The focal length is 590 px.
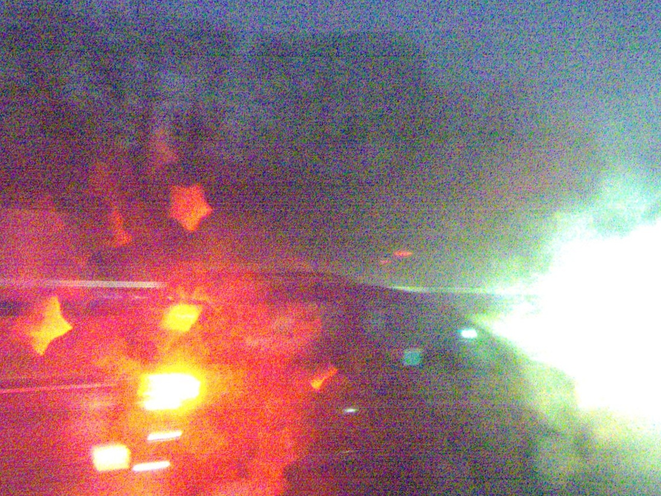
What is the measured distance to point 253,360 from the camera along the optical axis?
3075 mm

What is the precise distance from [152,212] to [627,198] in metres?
53.7

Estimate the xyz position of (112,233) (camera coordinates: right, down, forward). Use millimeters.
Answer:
(-13898, -881, 38015)

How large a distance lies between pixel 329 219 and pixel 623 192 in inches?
1583

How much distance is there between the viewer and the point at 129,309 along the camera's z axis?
292 centimetres

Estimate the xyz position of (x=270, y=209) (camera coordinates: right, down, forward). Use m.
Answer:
(-4.78, -2.91, 47.27)

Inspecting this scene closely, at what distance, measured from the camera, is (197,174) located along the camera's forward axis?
54.8m

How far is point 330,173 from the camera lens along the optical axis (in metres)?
61.5

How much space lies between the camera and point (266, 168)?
2281 inches

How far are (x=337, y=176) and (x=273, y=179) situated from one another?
7021mm

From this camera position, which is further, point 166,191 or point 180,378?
point 166,191

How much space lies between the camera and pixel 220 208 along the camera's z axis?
4512cm

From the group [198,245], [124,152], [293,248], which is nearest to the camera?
[198,245]

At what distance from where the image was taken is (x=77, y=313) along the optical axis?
2915 mm

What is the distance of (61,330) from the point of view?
2984 millimetres

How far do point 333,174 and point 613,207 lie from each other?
111 feet

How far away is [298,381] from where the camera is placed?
10.9 feet

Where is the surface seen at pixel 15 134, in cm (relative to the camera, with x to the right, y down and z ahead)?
(-521, -180, 996)

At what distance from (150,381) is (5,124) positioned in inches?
344

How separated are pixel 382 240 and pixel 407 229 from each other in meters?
2.56

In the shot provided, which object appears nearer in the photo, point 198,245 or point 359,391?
point 359,391

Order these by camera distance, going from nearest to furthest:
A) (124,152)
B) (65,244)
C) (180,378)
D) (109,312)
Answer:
(65,244) → (180,378) → (109,312) → (124,152)

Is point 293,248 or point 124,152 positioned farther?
point 124,152
